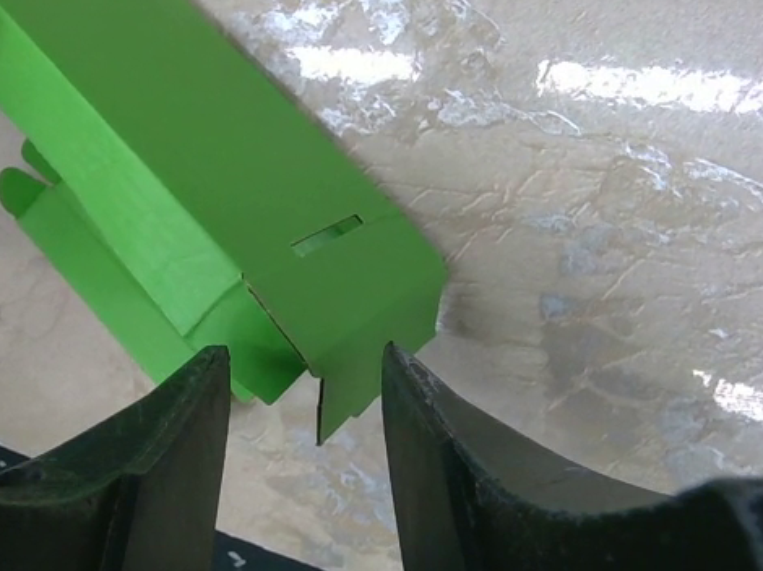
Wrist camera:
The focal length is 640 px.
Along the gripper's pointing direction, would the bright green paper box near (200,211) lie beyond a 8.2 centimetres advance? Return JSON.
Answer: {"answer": false}
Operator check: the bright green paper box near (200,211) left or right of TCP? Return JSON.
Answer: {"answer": "left"}
